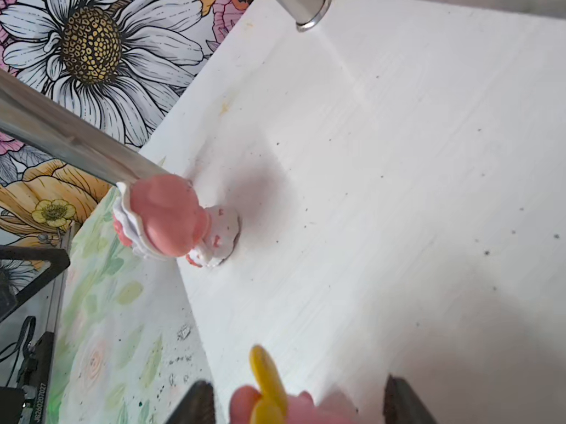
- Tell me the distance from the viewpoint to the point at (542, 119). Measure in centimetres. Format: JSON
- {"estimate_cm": 11.6}
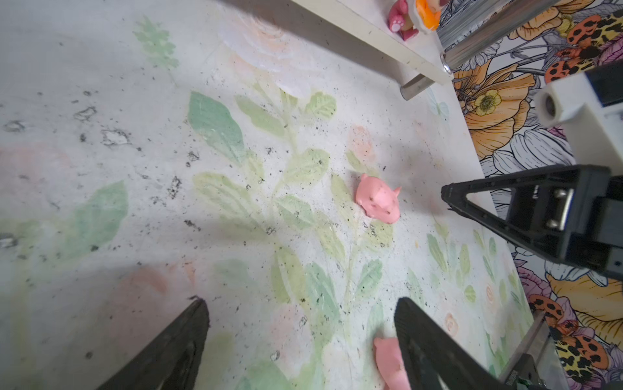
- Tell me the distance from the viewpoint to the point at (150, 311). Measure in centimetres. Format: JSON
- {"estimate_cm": 10.5}
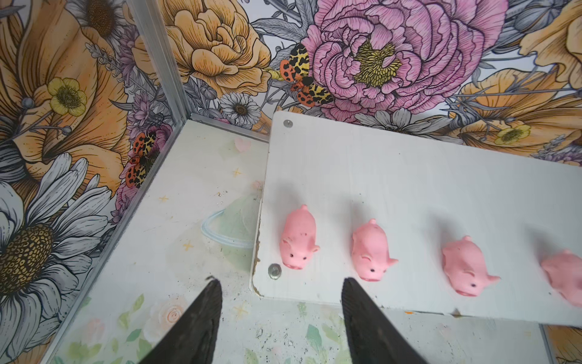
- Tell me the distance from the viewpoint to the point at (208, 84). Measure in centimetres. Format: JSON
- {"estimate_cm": 57.5}
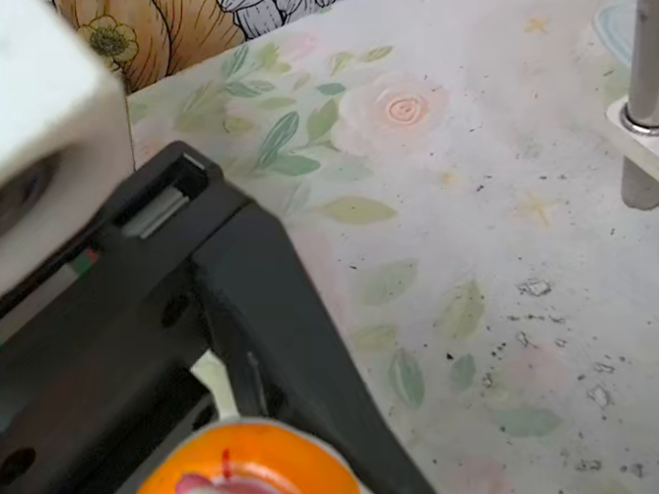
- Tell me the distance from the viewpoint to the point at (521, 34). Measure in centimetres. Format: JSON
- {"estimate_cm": 56.6}
